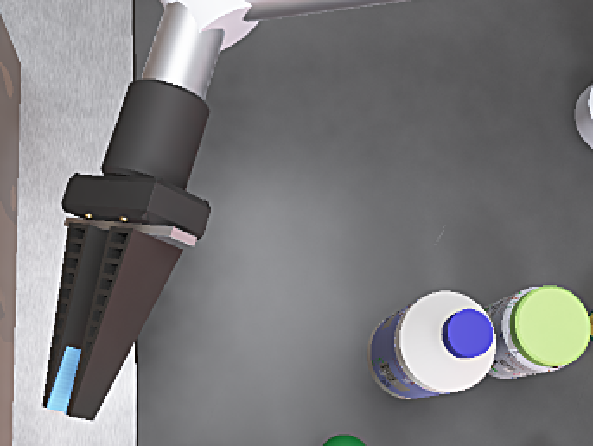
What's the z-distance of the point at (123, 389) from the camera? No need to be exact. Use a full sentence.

Relative to the camera, the point at (123, 389) sits at a depth of 1.36 m.

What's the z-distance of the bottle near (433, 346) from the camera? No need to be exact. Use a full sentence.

Relative to the camera, the bottle near (433, 346) sits at a depth of 0.55 m.

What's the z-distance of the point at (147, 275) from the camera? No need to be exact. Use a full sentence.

Relative to the camera, the point at (147, 275) sits at a depth of 0.50 m.

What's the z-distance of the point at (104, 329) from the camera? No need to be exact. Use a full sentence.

Relative to the camera, the point at (104, 329) sits at a depth of 0.49 m.

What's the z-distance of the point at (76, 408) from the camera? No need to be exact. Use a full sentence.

Relative to the camera, the point at (76, 408) sits at a depth of 0.49 m.

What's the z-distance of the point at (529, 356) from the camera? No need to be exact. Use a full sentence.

Relative to the camera, the point at (529, 356) sits at a depth of 0.59 m.

